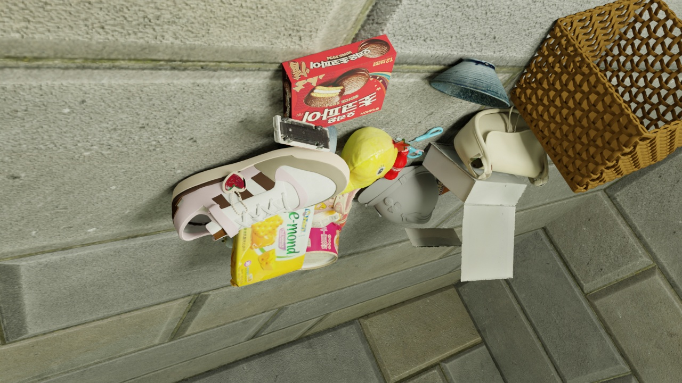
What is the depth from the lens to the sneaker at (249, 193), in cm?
76.5
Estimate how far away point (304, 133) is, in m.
0.694
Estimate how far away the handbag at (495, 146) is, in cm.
102.7
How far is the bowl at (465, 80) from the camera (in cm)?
81.4
